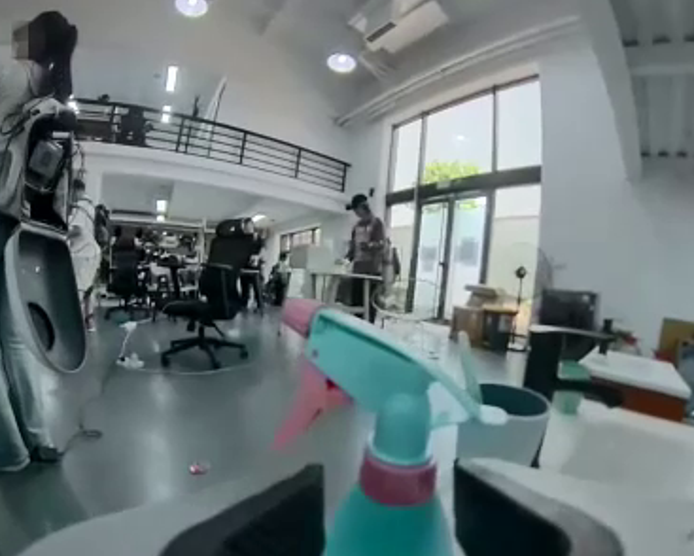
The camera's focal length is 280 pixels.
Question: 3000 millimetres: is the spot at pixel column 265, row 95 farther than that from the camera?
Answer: yep

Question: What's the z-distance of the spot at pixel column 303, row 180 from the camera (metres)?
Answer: 5.859 metres

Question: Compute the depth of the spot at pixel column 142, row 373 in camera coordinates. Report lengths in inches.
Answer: 61.0 inches

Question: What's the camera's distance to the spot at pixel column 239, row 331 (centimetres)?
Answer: 297.6 centimetres

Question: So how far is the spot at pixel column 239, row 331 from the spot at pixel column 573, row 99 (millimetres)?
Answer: 5137 millimetres

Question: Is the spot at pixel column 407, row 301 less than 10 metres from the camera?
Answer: yep

